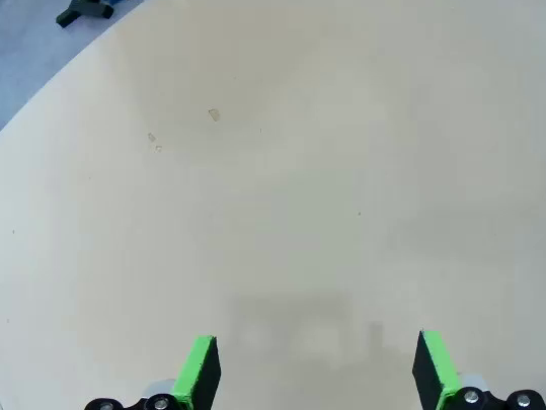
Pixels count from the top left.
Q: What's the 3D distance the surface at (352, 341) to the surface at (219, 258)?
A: 109 mm
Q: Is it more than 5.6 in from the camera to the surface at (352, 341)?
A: yes
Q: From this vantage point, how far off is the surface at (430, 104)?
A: 247 mm
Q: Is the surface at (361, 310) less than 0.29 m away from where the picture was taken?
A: yes
